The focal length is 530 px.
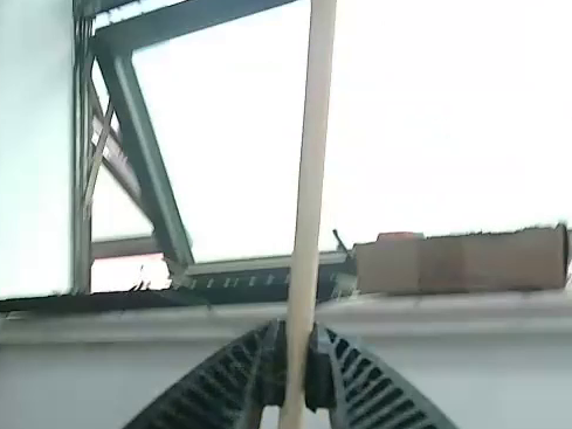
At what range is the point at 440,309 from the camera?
44.0cm

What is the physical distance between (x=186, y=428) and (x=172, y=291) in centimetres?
48.9

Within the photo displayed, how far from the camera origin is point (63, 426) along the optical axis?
0.64 m

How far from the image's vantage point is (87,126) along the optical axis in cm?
93.8

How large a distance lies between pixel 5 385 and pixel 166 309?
275mm

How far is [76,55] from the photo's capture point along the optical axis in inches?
36.74

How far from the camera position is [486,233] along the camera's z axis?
1.412 ft

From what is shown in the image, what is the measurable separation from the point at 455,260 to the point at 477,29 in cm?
40.6

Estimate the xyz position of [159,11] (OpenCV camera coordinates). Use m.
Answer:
(-0.196, -0.318, 0.861)

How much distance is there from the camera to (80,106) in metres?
0.93

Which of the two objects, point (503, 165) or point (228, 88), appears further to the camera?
point (228, 88)

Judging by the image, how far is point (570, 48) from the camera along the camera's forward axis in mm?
641

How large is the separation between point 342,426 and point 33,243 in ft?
2.82

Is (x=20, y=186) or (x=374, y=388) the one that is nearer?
(x=374, y=388)

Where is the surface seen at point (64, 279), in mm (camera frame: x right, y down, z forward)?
(-356, 107, 890)

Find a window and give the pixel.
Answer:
(412, 104)

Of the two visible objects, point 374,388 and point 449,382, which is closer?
point 374,388

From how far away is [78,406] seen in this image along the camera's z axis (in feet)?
2.08
